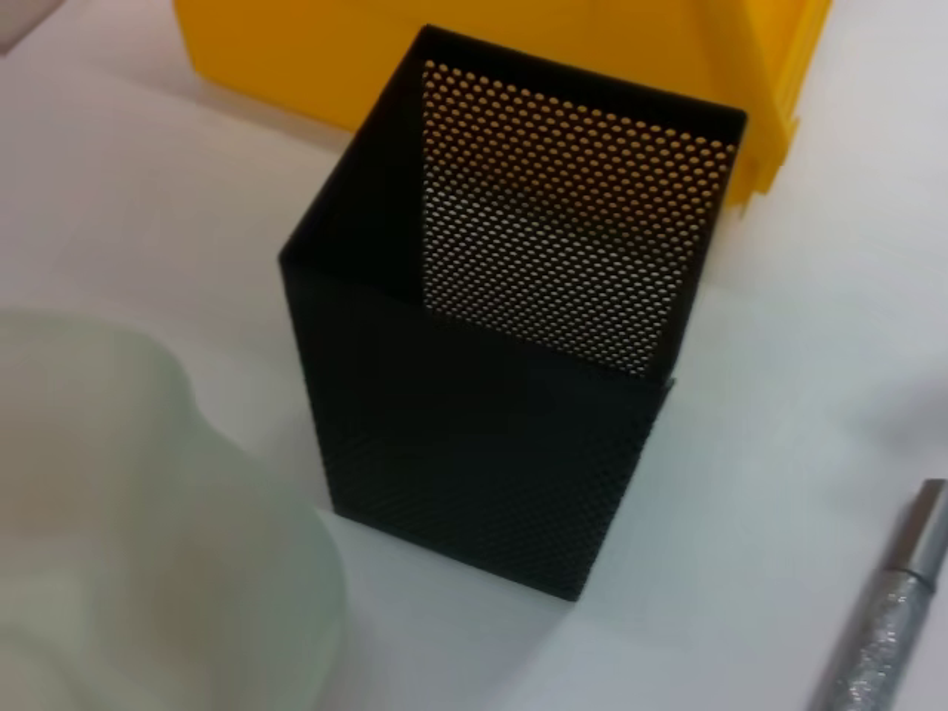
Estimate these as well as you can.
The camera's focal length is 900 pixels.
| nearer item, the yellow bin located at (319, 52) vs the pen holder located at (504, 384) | the pen holder |
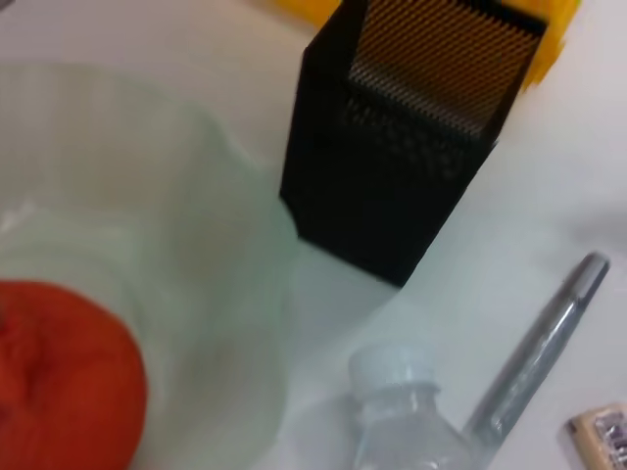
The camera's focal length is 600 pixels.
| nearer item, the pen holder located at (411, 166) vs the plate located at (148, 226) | the pen holder |
